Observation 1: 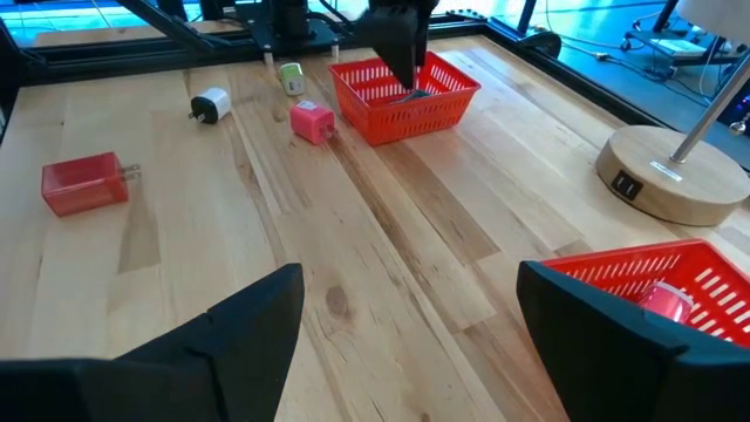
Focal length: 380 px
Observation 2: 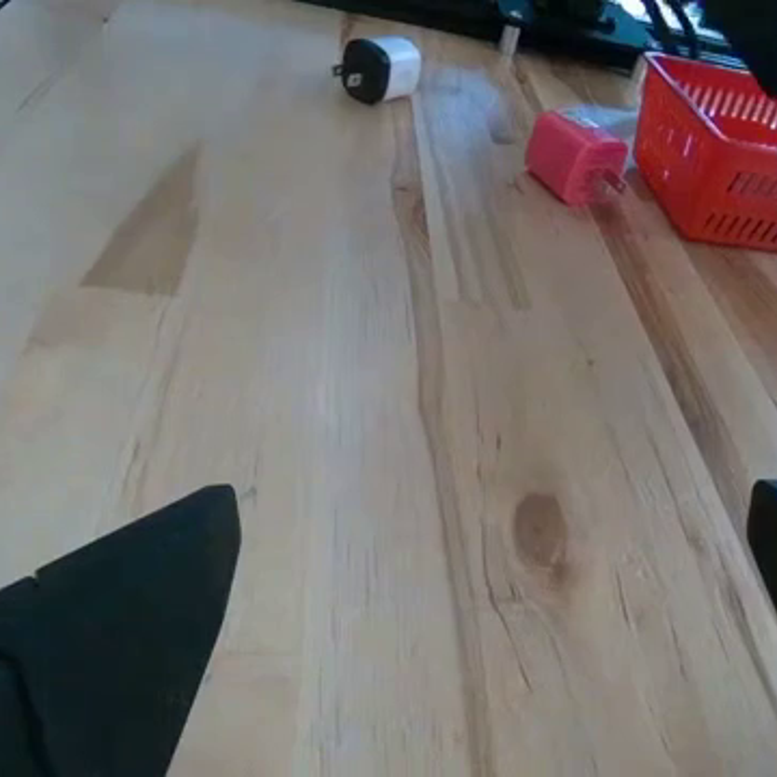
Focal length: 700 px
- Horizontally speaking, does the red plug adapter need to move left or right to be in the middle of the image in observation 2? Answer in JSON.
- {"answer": "left"}
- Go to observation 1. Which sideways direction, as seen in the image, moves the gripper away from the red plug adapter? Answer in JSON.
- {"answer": "right"}
